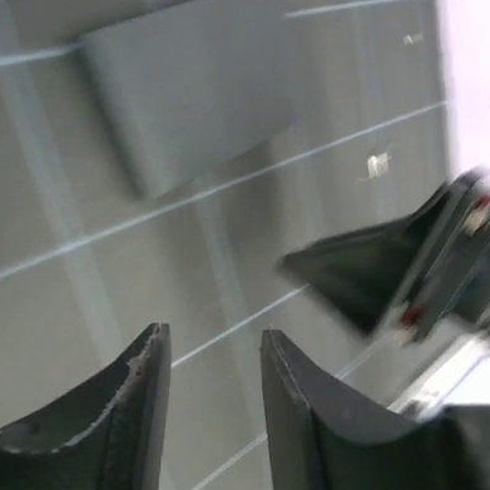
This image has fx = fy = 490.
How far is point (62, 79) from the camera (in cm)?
28.3
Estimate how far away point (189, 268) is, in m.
0.36
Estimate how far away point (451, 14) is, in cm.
52.0
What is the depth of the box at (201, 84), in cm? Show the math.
True size ≈ 9.9 cm
Edge pixels: (175, 6), (227, 162)
Size in the image = √((227 - 175)² + (162 - 6)²) = 164 px
Depth = focal length · true size / size in the image = 490 · 9.9 / 164 = 29.6 cm
